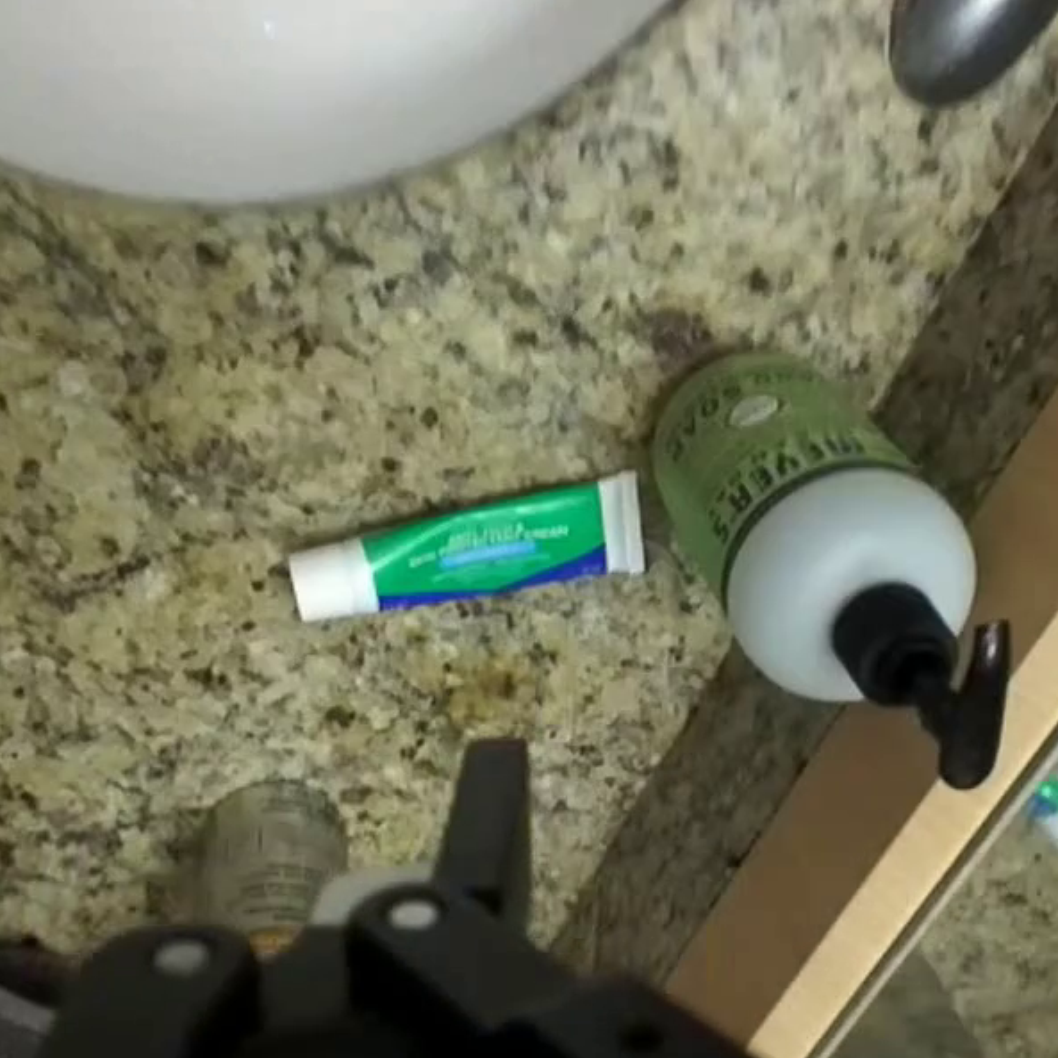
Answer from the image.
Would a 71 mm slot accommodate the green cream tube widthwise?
Yes
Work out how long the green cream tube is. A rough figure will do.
Around 116 mm
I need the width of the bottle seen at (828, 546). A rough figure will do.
Around 63 mm
